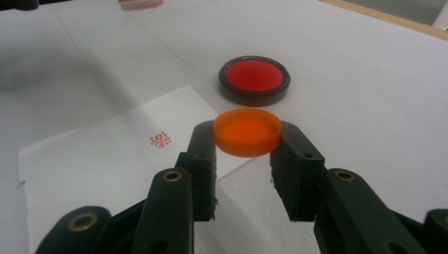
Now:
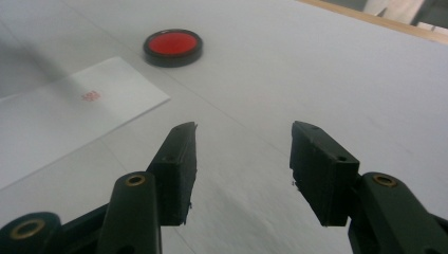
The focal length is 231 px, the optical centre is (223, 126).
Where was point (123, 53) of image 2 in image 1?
[193, 81]
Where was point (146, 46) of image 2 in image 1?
[222, 74]
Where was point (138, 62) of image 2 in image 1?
[212, 96]
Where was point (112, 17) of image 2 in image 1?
[178, 33]
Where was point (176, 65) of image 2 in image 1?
[258, 103]
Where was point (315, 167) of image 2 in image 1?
on the gripper
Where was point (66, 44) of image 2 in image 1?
[131, 65]
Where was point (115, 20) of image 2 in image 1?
[182, 38]
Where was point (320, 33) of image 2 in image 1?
[433, 70]
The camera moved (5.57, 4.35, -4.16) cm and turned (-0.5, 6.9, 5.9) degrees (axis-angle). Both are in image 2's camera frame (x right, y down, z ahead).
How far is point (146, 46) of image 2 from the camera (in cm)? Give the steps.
Same point in image 1: (222, 74)
Lens distortion: small
With the camera's turn undone = (222, 74) rotated by (0.5, -6.9, -5.9) degrees = (189, 73)
Shift in x = 189 − 146 = 43 px
Pixels from centre = 189 − 223 = -34 px
Depth = (focal length × move right − pixels from centre × move ahead) ÷ shift = (231 × 5.57 − (-34) × (-4.16)) ÷ 43 = (1286.67 − 141.44) ÷ 43 = 1145.23 ÷ 43 = 26.6 cm
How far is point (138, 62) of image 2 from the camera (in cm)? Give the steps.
Same point in image 1: (212, 96)
Lens distortion: small
With the camera's turn undone = (212, 96) rotated by (0.5, -6.9, -5.9) degrees = (181, 96)
Shift in x = 181 − 138 = 43 px
Pixels from centre = 181 − 223 = -42 px
Depth = (focal length × move right − pixels from centre × move ahead) ÷ shift = (231 × 5.57 − (-42) × (-4.16)) ÷ 43 = (1286.67 − 174.72) ÷ 43 = 1111.95 ÷ 43 = 25.9 cm
